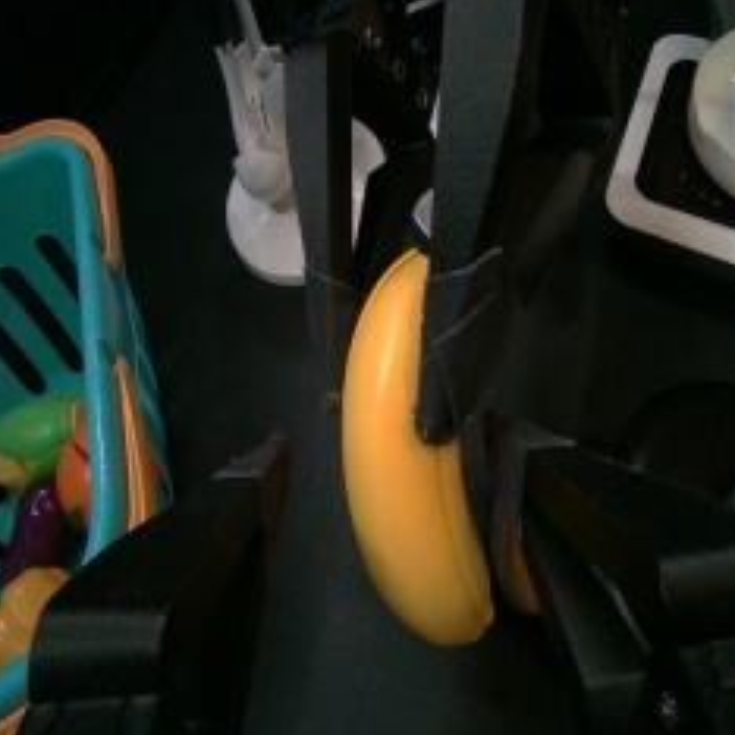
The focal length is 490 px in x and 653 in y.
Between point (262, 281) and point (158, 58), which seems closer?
point (262, 281)

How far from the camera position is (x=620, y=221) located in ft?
1.098

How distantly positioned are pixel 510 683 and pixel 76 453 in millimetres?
271

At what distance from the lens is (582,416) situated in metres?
0.316

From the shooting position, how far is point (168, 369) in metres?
0.396

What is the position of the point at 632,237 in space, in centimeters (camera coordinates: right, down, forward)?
(18.5, -6.8, 33.7)

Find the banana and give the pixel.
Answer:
(413, 435)

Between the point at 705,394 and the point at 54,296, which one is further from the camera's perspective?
the point at 54,296

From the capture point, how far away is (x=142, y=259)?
0.449 m

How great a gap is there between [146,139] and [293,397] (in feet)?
0.990

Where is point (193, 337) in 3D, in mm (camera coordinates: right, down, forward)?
(-141, -18, 403)

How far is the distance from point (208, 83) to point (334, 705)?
47.5 centimetres

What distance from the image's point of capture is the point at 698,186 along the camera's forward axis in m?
0.344

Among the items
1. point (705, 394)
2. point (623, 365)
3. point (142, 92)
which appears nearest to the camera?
point (705, 394)

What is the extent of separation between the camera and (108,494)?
0.202m

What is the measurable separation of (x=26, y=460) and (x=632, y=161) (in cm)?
45.6

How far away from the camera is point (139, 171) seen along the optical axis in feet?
1.629

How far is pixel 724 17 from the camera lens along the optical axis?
39.3 centimetres
